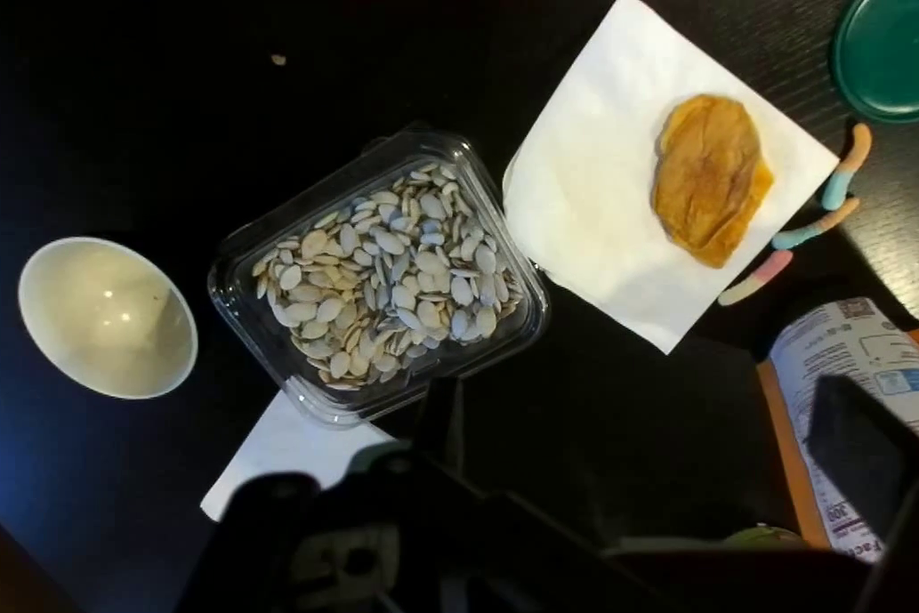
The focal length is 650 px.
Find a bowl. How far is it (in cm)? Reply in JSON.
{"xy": [108, 318], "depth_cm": 47.0}
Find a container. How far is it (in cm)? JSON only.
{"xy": [389, 285], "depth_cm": 43.6}
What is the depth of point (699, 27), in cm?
38.0
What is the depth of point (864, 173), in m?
0.41
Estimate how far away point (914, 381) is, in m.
0.34
